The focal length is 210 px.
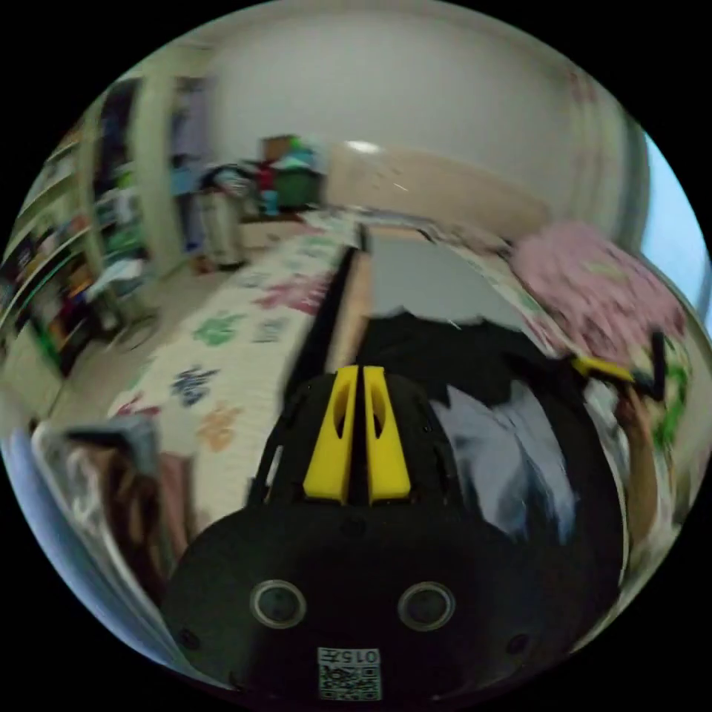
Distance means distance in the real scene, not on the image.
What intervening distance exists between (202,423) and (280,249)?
0.716 meters

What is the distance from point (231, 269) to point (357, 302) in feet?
5.862

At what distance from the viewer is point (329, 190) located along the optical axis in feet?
4.336

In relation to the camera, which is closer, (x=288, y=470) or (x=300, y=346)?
(x=288, y=470)

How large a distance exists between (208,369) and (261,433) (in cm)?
15.8

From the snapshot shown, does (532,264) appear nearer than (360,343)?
No

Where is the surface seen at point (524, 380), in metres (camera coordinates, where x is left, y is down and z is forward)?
(-0.298, 0.030, 0.303)

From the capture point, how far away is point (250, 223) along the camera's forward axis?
1134 mm

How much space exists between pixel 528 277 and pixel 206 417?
1152 mm

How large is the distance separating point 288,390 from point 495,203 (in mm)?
2005

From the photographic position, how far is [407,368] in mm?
298

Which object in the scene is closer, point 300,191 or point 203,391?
point 203,391

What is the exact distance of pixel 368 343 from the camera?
32.4cm

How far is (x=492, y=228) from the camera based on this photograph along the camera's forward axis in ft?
4.312

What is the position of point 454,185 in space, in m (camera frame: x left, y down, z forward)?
(-0.740, -1.370, 1.156)

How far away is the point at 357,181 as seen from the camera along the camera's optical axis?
1.250m

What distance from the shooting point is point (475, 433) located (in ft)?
0.764

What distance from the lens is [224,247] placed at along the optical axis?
1.370 meters

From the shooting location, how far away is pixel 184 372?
0.874 ft

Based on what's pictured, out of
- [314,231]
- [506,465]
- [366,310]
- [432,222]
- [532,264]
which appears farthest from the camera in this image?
[432,222]

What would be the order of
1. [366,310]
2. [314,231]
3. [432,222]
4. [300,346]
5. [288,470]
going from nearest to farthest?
[288,470]
[300,346]
[366,310]
[314,231]
[432,222]

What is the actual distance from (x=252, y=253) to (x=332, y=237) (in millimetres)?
848

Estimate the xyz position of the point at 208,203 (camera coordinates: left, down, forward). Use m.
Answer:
(1.175, -1.251, 1.081)
